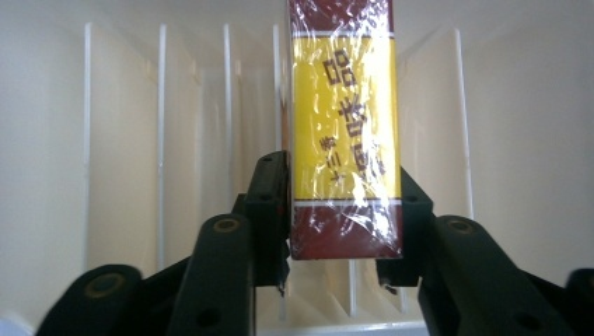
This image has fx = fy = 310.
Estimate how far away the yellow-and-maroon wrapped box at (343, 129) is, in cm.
7.4
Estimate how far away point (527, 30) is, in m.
0.130
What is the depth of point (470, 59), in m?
0.160
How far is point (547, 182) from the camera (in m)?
0.131
